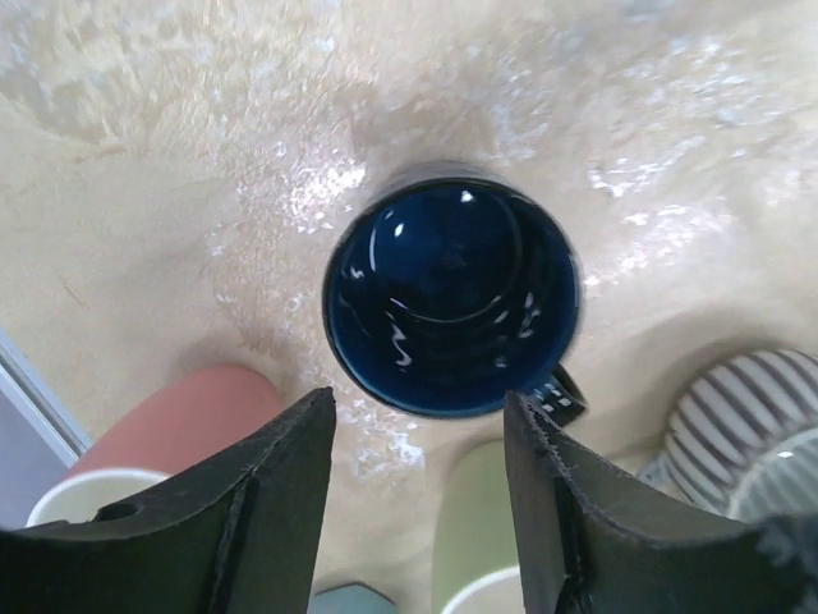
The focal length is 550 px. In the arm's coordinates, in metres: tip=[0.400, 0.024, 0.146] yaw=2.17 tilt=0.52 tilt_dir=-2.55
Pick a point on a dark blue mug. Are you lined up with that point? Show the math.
Dark blue mug: at (453, 287)
Spot straight below the gripper: (427, 283)
Offset right in the picture ~ 0.012 m
Offset up in the picture ~ -0.001 m
Picture right, in the arm's axes = (cos(yaw), sin(yaw)) = (cos(2.17), sin(2.17)) = (-0.564, 0.826)
Picture up, in the arm's axes = (-sin(yaw), cos(yaw)) = (-0.826, -0.564)
Move = offset right * picture right + offset up * picture up = 0.012 * (-0.564, 0.826) + (-0.001) * (-0.826, -0.564) = (-0.006, 0.010) m
Goal = tip + move = (0.400, 0.024) + (-0.006, 0.010) = (0.394, 0.034) m
Distance to move = sqrt((-0.006)**2 + 0.010**2) = 0.012 m
Lined up (within 0.02 m)? 0.012 < 0.02, so yes
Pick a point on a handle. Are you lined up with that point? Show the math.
Handle: at (557, 395)
Spot straight below the gripper: (427, 283)
Offset right in the picture ~ 0.052 m
Offset up in the picture ~ -0.028 m
Picture right, in the arm's axes = (cos(yaw), sin(yaw)) = (cos(2.17), sin(2.17)) = (-0.564, 0.826)
Picture up, in the arm's axes = (-sin(yaw), cos(yaw)) = (-0.826, -0.564)
Move = offset right * picture right + offset up * picture up = 0.052 * (-0.564, 0.826) + (-0.028) * (-0.826, -0.564) = (-0.006, 0.059) m
Goal = tip + move = (0.400, 0.024) + (-0.006, 0.059) = (0.394, 0.083) m
Distance to move = sqrt((-0.006)**2 + 0.059**2) = 0.059 m
Lined up (within 0.02 m)? 0.059 >= 0.02, so no
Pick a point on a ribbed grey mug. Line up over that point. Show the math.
Ribbed grey mug: at (787, 441)
Spot straight below the gripper: (427, 283)
Offset right in the picture ~ 0.151 m
Offset up in the picture ~ -0.051 m
Picture right, in the arm's axes = (cos(yaw), sin(yaw)) = (cos(2.17), sin(2.17)) = (-0.564, 0.826)
Picture up, in the arm's axes = (-sin(yaw), cos(yaw)) = (-0.826, -0.564)
Move = offset right * picture right + offset up * picture up = 0.151 * (-0.564, 0.826) + (-0.051) * (-0.826, -0.564) = (-0.043, 0.153) m
Goal = tip + move = (0.400, 0.024) + (-0.043, 0.153) = (0.357, 0.177) m
Distance to move = sqrt((-0.043)**2 + 0.153**2) = 0.159 m
Already lined up (within 0.02 m)? 0.159 >= 0.02, so no
